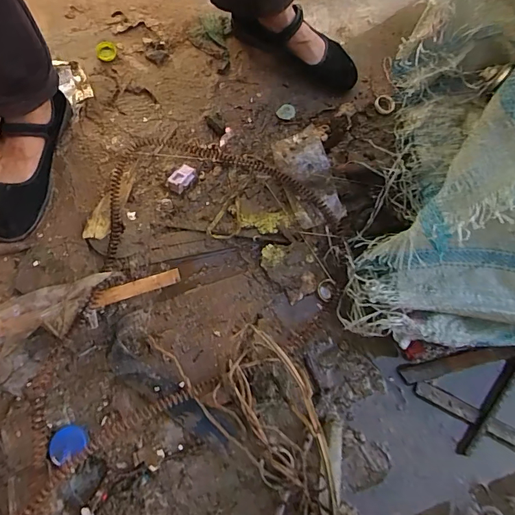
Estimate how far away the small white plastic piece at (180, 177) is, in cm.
60.3
